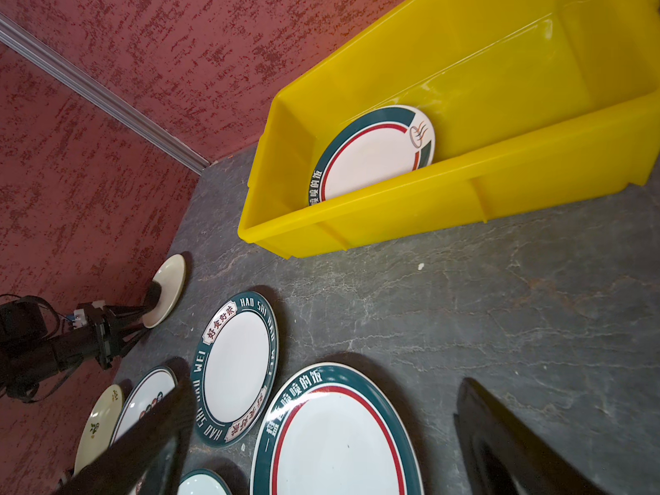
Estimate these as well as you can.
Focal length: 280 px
(1) Lateral offset, tool tip to the matching plate at column 233, row 370 in cm? Leave out the unit. Use signs: + is right.
Solution: -12.5
(2) What's the horizontal offset of the yellow plastic bin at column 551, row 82 from the tool tip in this view in cm? Leave out the unit. Positive means right.
Solution: 22.3
(3) The matching plate at column 233, row 370: how far in front of the fingers, along the direction the hand points in cm? Leave out the unit.
Solution: 21.0
(4) Per the end effector's camera, does it need to go up or down to point at the yellow plastic bin?
Solution: up
